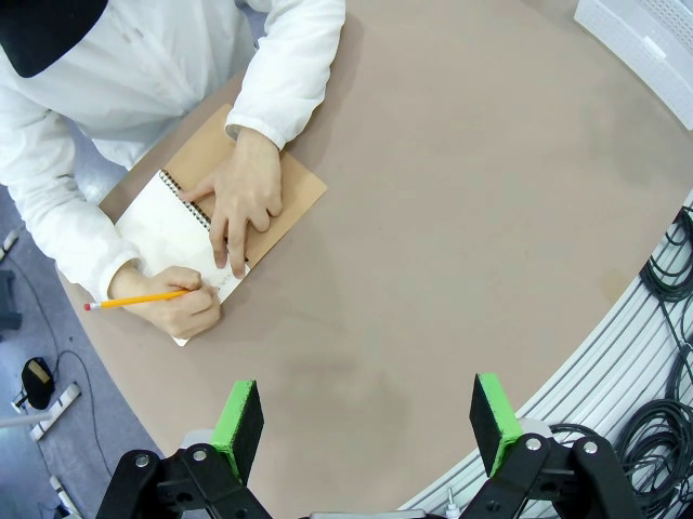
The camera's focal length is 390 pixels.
Question: does point x=15, y=271 sit closer to the lens than point x=361, y=233 does
(yes/no)
Answer: no

Question: How far does the camera sit from point x=414, y=27? (in mm) Tell me briefly.
Answer: From where the picture was taken, point x=414, y=27 is about 499mm away.

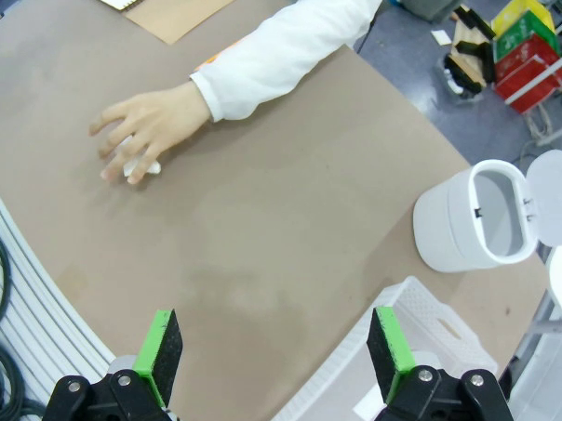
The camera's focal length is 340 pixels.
Question: does point x=223, y=329 sit closer to the lens than point x=217, y=16 does
(yes/no)
Answer: yes

Question: How far does the camera sit from point x=304, y=251? (in mm) Tell me briefly.
Answer: From where the picture was taken, point x=304, y=251 is about 444mm away.

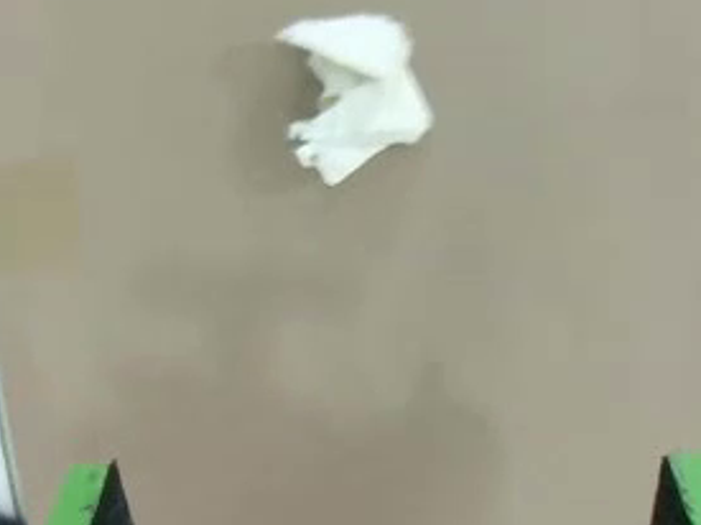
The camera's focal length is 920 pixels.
Question: How far does the camera sit from point x=82, y=324? (in mm) Tell me briefly.
Answer: From where the picture was taken, point x=82, y=324 is about 352mm away.

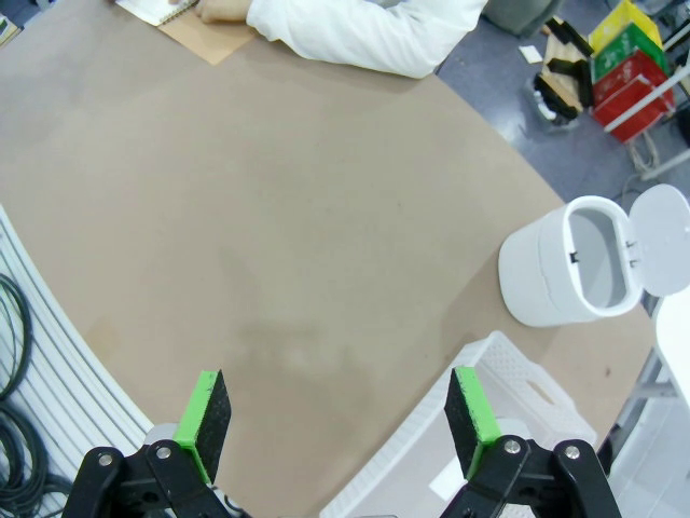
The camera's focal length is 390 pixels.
Question: How far does the camera sit from point x=499, y=315? (in mm) Tell me briefly.
Answer: From where the picture was taken, point x=499, y=315 is about 469mm away.

